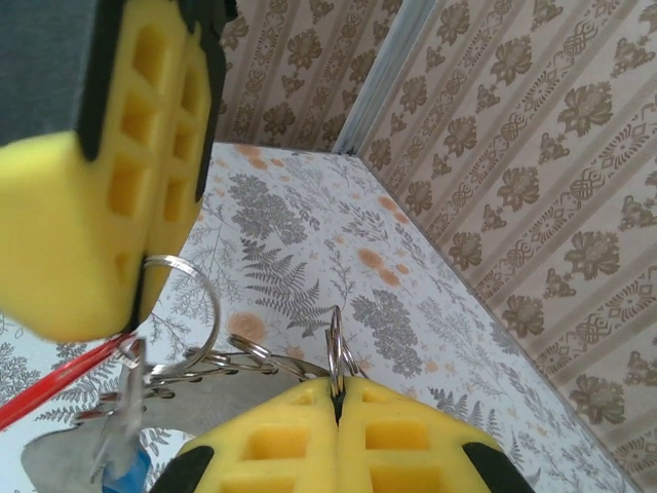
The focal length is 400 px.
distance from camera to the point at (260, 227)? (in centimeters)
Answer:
54.1 cm.
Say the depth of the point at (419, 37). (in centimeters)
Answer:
74.9 cm.
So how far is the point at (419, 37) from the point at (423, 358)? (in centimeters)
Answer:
59.3 cm.
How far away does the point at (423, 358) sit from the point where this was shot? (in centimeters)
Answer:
48.6 cm.
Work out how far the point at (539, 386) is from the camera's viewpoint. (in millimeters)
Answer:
538 mm.
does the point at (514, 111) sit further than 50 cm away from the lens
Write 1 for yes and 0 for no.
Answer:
1
